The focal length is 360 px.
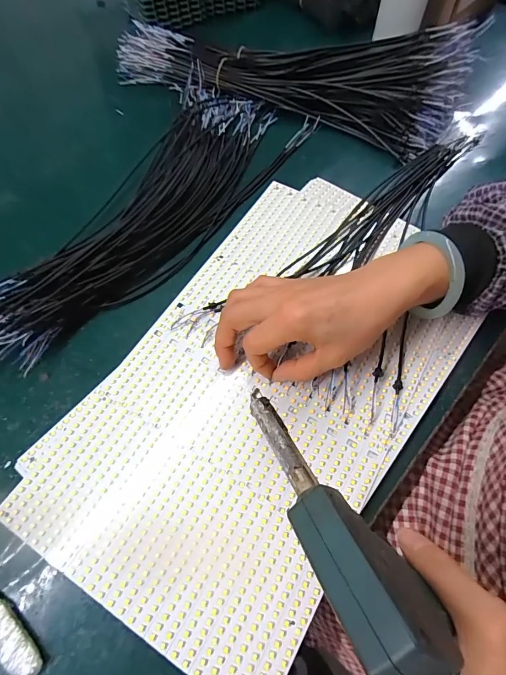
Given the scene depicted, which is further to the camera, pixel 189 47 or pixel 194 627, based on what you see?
pixel 189 47

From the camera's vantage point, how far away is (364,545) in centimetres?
16.3

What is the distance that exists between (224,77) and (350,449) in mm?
525

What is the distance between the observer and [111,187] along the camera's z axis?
459mm

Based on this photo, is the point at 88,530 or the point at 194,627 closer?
the point at 194,627

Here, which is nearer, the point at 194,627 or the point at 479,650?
the point at 479,650

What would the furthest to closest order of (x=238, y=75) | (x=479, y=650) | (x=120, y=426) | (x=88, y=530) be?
(x=238, y=75), (x=120, y=426), (x=88, y=530), (x=479, y=650)

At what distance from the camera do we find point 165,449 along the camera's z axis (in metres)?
0.284

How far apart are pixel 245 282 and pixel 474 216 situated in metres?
0.203

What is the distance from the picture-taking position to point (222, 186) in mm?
455

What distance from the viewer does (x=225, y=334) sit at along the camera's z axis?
28.9 cm

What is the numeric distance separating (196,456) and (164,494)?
37mm

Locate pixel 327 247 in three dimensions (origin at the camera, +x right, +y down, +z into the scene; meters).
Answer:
(0.076, -0.090, 0.374)

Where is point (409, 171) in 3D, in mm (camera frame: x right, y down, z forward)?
(188, -198, 445)

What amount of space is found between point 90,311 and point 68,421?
0.115 meters

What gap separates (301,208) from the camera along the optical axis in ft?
1.355

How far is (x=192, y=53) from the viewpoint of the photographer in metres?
0.529

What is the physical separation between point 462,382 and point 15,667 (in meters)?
0.410

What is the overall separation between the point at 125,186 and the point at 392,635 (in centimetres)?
48.5

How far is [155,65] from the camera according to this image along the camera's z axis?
0.545m

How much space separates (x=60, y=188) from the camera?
454 mm

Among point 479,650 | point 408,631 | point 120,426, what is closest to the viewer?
point 408,631

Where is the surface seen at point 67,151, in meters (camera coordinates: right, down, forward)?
(-0.237, -0.235, 0.475)
